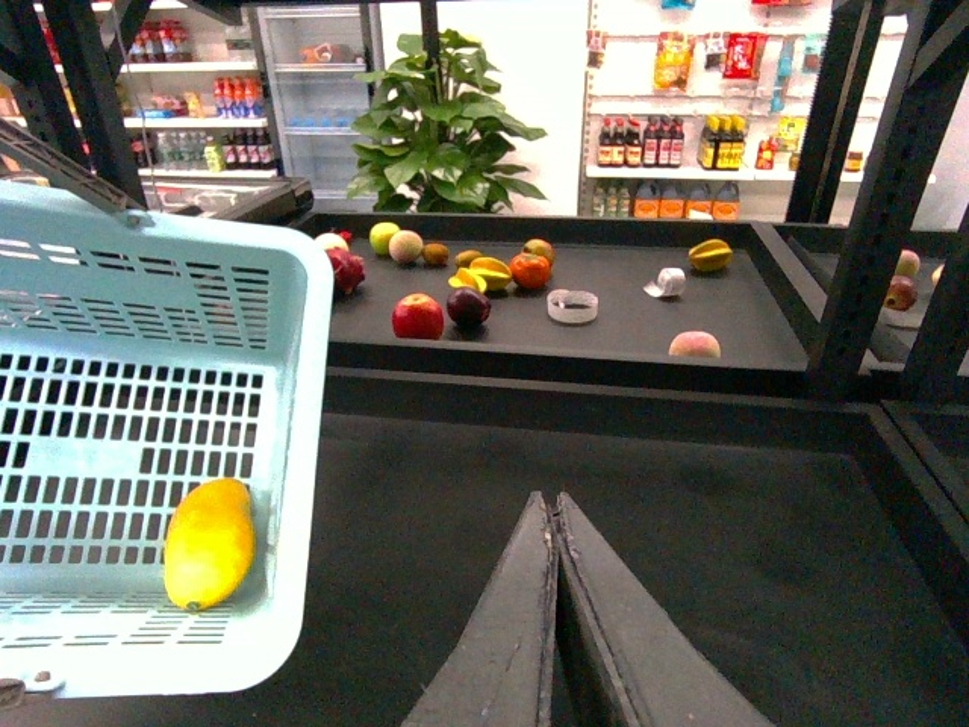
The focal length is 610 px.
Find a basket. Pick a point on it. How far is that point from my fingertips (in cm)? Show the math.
Where the fingertips would meet: pixel (532, 506), depth ~ 10.0 cm
Basket: pixel (153, 380), depth ~ 53.1 cm
Ahead = object depth - fingertip depth = 53.1 - 10.0 = 43.1 cm
Right of the fingertips ~ -30.2 cm
Down from the fingertips ~ -1.4 cm
Total distance = sqrt(ahead**2 + right**2 + down**2) = sqrt(43.1**2 + (-30.2)**2 + (-1.4)**2) = 52.6 cm
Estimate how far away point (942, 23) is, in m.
0.581
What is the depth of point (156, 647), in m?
0.344
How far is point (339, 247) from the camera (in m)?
1.307
